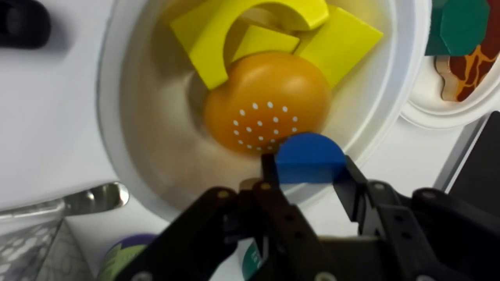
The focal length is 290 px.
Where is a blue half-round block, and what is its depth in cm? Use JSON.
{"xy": [310, 152], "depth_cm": 15.1}
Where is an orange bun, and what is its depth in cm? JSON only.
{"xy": [269, 93], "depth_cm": 14.4}
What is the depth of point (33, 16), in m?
0.130
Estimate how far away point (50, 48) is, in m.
0.151
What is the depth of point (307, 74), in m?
0.145
